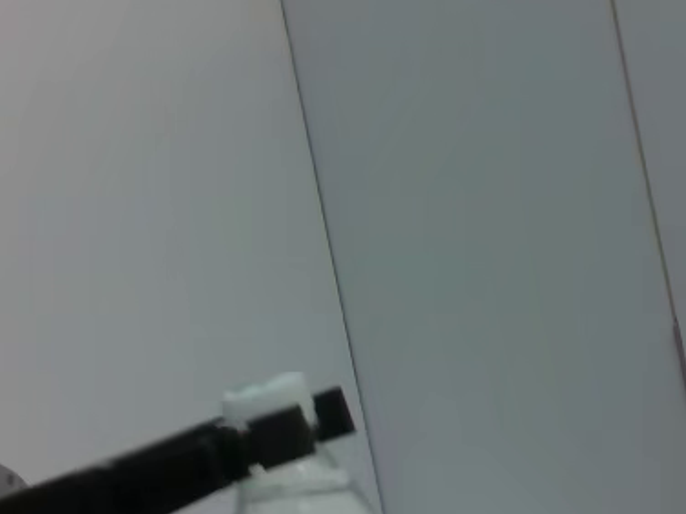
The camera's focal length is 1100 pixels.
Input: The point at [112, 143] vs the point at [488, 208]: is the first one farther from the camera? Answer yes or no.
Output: Yes.
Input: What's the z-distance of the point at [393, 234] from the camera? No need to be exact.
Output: Around 34 inches.
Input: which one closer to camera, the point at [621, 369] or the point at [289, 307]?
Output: The point at [621, 369].
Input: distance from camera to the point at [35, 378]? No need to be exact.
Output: Around 33 inches.
